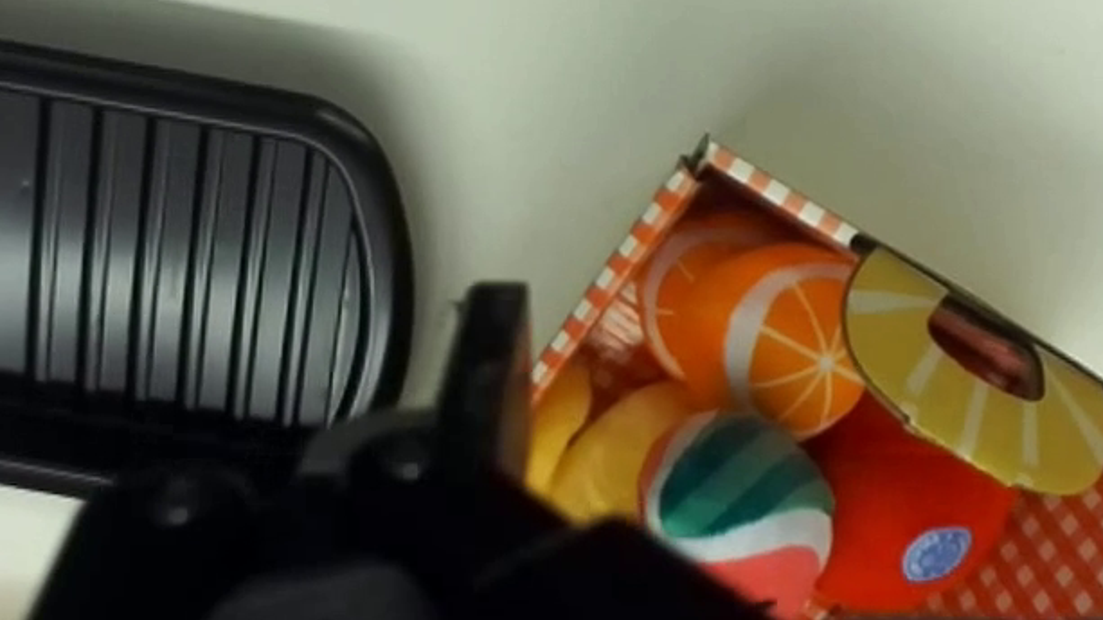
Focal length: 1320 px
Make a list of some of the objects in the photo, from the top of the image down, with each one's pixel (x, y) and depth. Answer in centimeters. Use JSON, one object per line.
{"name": "toy orange", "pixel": [690, 252], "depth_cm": 39.1}
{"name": "toy orange", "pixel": [762, 333], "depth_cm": 34.3}
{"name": "orange plastic object", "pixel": [913, 518], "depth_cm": 36.4}

